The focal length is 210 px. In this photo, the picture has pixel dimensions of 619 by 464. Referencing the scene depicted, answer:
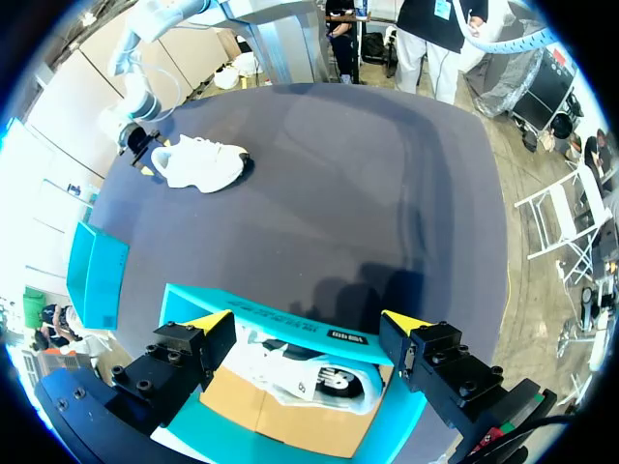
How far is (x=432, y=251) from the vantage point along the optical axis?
0.325m

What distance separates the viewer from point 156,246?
44.3cm

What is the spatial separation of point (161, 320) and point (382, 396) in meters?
0.387

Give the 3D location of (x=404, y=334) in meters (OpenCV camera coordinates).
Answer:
(0.046, 0.047, 0.081)

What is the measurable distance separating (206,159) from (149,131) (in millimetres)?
691

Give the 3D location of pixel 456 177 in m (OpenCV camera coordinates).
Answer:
(0.330, -0.132, 0.355)

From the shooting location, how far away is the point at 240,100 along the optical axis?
55.5 cm

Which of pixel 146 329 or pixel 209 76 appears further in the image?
pixel 209 76

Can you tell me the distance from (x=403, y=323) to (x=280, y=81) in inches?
41.99

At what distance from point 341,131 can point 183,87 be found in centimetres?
276.7

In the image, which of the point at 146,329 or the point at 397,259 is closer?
the point at 397,259

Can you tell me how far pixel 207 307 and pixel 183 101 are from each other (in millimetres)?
2948

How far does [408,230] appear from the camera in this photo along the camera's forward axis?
13.56 inches

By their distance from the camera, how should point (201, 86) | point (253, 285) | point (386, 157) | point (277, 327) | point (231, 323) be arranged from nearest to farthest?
point (231, 323) < point (277, 327) < point (253, 285) < point (386, 157) < point (201, 86)

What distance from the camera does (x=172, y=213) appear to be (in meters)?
0.461

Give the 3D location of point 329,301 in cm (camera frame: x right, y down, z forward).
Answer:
(3.6, 11.0, 33.5)

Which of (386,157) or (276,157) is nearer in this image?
(386,157)

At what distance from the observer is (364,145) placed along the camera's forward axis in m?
0.413

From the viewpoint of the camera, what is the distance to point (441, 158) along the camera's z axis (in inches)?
14.69

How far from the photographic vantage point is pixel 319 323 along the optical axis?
310 mm

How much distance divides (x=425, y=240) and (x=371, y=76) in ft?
6.875

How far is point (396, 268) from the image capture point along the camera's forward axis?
0.330 meters

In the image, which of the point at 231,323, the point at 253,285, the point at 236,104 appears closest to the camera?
the point at 231,323
